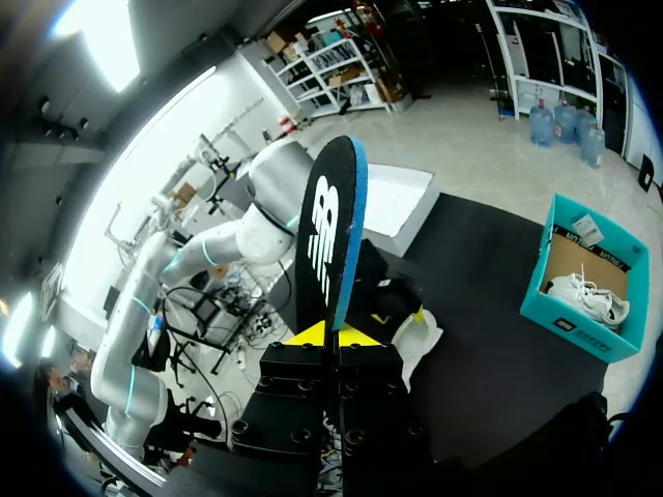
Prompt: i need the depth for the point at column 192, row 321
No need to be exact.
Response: 1.8 meters

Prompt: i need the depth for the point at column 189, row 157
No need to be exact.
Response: 1.2 meters

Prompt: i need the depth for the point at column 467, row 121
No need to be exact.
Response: 2.0 meters

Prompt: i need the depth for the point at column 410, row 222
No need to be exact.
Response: 0.6 meters

